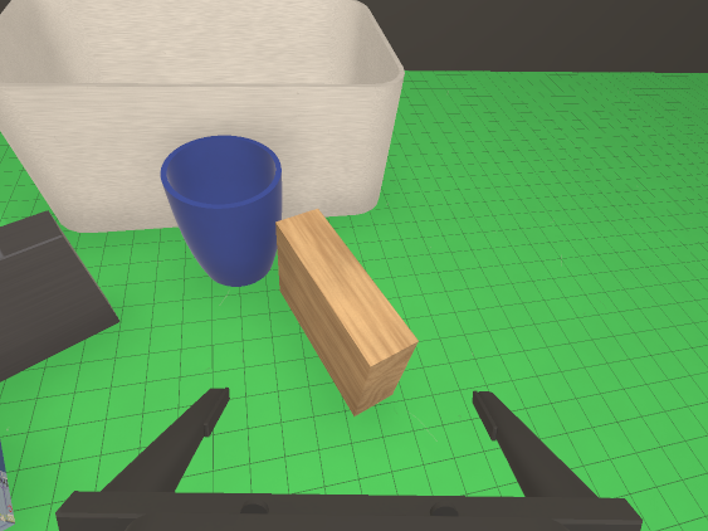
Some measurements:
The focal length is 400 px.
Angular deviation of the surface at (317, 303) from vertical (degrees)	0
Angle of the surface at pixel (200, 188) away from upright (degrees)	3
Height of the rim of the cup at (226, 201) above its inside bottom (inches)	3.2
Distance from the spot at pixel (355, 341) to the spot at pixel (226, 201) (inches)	6.8
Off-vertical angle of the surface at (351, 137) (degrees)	0
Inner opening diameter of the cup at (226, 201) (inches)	2.6
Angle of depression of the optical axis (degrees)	50
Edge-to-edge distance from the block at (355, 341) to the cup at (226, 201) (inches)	0.3
